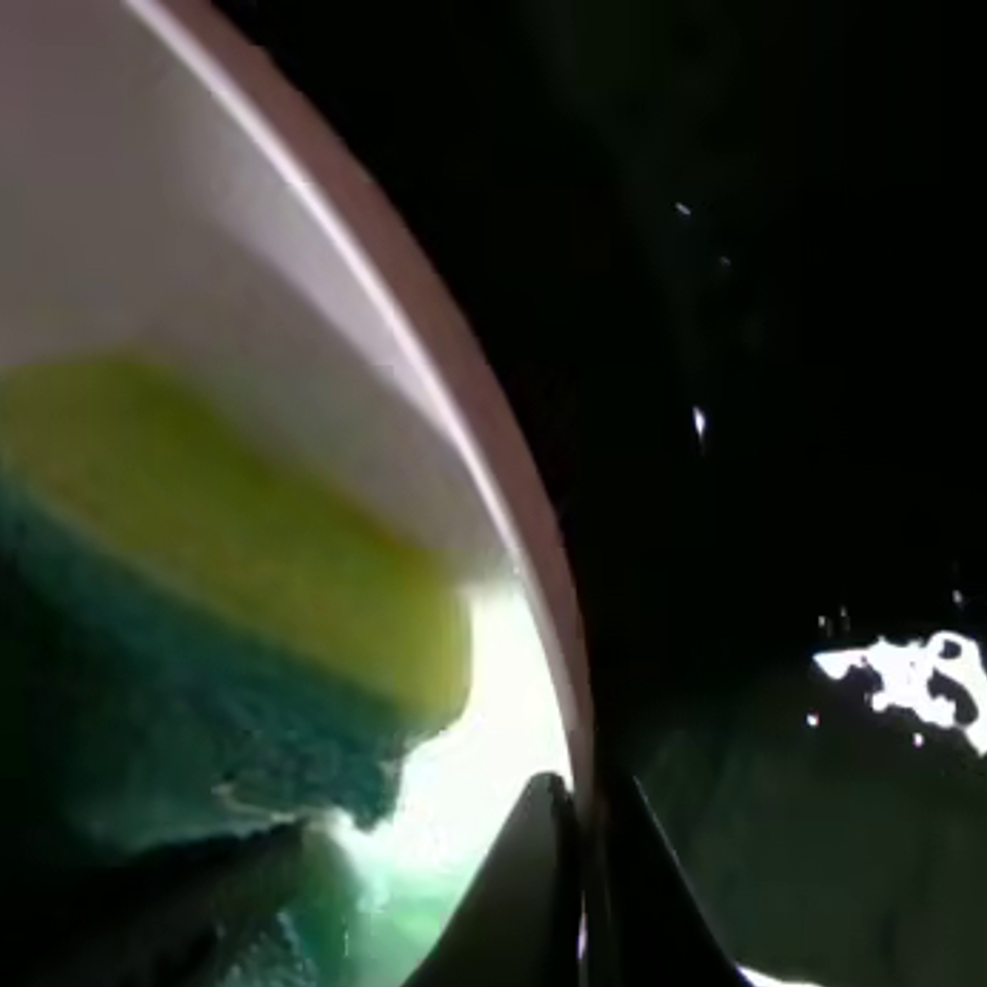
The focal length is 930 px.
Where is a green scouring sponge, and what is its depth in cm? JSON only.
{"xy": [212, 631], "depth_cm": 9.1}
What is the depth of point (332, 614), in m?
0.096
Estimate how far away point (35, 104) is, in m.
0.105
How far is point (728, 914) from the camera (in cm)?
12.5
